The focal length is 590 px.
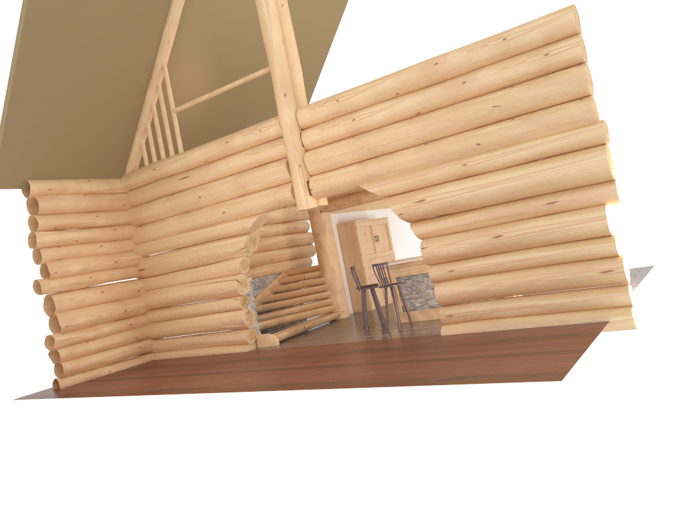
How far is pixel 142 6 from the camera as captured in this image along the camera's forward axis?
39.8 ft

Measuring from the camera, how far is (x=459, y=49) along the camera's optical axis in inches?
364

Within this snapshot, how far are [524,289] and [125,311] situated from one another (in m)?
8.99

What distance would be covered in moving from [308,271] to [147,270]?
159 inches

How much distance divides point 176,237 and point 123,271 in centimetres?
168

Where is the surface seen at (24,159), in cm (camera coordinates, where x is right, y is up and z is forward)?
(-638, 192, 1189)

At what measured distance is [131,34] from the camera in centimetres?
1228

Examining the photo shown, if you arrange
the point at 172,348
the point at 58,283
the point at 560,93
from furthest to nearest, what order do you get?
the point at 172,348
the point at 58,283
the point at 560,93

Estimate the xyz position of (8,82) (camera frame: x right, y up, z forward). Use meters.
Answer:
(-6.17, 3.21, 10.97)

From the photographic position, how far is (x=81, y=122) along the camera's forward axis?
1246cm

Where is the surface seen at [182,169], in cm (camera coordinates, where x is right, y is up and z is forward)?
(-347, 187, 1300)

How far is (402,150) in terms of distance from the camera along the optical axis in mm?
10009

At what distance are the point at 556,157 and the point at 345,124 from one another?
3714 mm

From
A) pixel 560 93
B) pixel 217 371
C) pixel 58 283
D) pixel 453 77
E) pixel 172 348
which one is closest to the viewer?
pixel 560 93

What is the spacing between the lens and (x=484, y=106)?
9.03m

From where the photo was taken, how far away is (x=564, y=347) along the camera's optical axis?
7.25 metres

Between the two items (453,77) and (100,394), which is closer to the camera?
(453,77)

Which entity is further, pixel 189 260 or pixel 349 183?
pixel 189 260

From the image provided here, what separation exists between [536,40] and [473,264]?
3477 mm

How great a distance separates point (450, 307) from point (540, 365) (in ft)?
10.5

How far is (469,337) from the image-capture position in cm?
916

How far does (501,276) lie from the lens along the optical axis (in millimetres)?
9198

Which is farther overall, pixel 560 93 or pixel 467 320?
pixel 467 320
